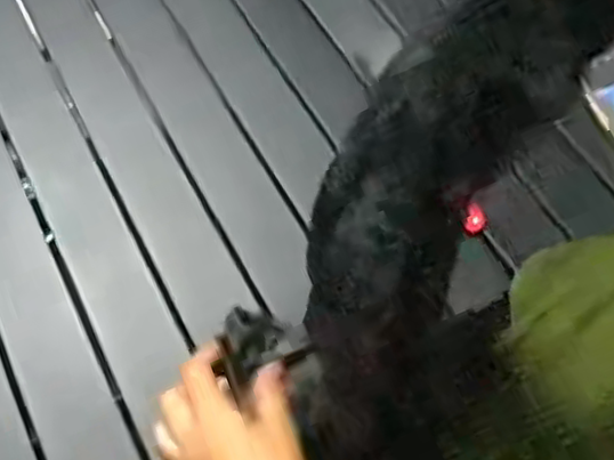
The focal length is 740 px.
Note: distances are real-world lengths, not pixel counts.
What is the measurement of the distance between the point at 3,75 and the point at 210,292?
259mm

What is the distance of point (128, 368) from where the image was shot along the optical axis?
515 millimetres

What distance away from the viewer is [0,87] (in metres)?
0.590

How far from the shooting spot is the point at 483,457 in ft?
1.466

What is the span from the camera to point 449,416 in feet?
1.495

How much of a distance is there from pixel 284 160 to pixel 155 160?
104 mm

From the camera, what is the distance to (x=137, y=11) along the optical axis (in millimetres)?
649

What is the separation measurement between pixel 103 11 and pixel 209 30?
0.100m

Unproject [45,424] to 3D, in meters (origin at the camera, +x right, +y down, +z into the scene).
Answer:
(-0.173, 0.126, 0.493)

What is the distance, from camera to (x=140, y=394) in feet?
1.670

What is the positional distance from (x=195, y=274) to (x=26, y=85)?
0.722 feet

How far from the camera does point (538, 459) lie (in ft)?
1.428

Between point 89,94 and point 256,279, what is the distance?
0.211 metres

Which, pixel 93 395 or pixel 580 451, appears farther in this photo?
pixel 93 395

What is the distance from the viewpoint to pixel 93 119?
23.16 inches

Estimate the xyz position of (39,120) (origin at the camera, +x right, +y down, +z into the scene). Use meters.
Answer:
(-0.218, -0.089, 0.578)

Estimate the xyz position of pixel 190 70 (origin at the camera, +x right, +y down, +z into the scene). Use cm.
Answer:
(-10.2, -13.9, 62.6)

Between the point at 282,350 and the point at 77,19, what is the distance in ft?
1.143

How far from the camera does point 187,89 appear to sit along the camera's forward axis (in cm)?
61.7

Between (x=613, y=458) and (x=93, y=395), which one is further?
(x=93, y=395)
